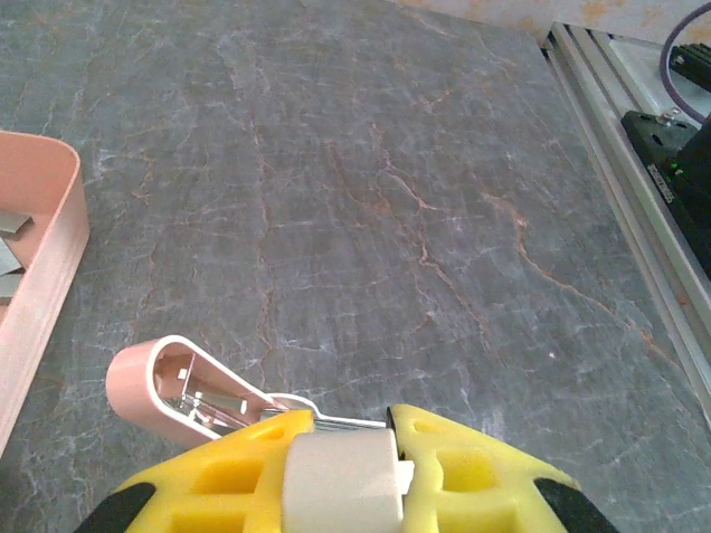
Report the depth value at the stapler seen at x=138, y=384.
11.0 cm
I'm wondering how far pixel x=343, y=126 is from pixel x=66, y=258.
20.1 cm
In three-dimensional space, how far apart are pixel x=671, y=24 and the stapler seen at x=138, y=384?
69.5 cm
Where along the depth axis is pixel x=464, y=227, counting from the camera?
27.2 cm
